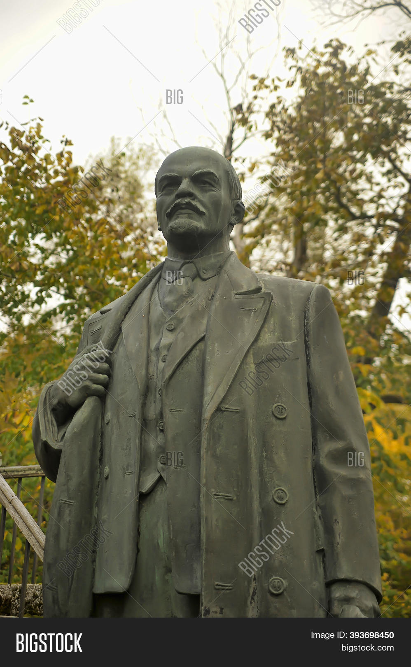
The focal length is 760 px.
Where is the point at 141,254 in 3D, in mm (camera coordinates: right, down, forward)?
(-862, -1068, 10242)

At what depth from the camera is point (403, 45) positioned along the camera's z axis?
993 centimetres

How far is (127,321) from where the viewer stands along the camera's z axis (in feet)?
13.3

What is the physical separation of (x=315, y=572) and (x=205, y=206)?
190 cm

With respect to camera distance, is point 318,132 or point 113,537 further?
point 318,132

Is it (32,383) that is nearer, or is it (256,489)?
(256,489)

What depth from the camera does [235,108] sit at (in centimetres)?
1077

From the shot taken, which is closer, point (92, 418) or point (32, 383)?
point (92, 418)

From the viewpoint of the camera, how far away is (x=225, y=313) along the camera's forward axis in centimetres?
377

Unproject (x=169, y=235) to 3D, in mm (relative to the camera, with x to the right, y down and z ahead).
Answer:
(-192, -523, 4031)

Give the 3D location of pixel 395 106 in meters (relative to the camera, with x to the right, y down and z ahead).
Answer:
(2.52, -3.02, 10.03)

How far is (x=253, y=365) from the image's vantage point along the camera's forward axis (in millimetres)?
3619

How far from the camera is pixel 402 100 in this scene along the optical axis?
10.0 m

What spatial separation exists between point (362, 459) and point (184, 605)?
103 centimetres

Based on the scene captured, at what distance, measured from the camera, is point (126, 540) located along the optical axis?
11.1ft

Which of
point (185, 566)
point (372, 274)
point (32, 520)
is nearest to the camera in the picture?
point (185, 566)

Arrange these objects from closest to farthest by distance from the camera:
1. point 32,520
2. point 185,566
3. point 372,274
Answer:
point 185,566 → point 32,520 → point 372,274

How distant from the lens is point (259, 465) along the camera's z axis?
135 inches

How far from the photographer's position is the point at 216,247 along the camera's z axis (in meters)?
4.13

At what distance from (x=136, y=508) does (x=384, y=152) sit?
301 inches

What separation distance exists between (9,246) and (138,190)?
2.30 m

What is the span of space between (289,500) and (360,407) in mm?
573

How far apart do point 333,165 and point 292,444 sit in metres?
7.23
